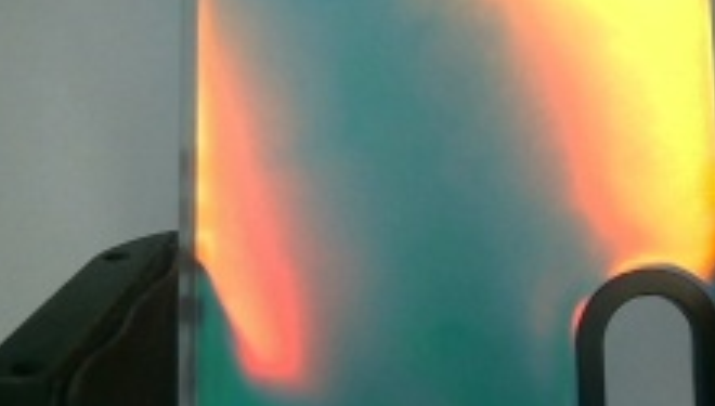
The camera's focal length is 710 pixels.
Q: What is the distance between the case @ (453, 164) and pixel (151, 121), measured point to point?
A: 9.2 centimetres
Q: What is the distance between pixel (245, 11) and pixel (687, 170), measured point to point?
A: 5.8 centimetres
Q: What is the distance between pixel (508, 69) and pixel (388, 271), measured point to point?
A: 2.9 centimetres
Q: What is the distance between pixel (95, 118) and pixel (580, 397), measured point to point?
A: 12.0 centimetres
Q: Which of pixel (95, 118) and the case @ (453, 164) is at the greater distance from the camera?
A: pixel (95, 118)
